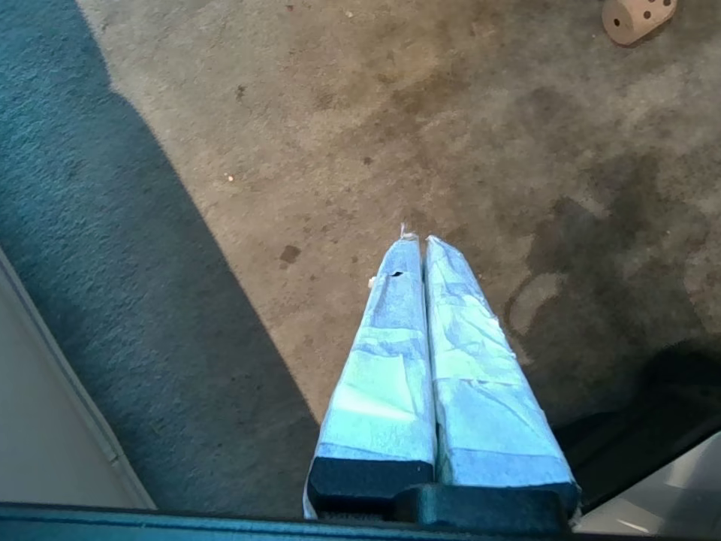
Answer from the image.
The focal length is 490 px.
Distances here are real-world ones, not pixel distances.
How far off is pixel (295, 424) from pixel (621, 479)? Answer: 363 millimeters
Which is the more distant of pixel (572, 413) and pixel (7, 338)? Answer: pixel (572, 413)
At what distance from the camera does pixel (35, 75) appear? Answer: 567 millimeters
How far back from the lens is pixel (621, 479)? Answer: 397 millimeters
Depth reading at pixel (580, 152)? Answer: 540 millimeters
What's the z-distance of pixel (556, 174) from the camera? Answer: 545 millimeters
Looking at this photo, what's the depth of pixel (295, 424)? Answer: 602 millimeters
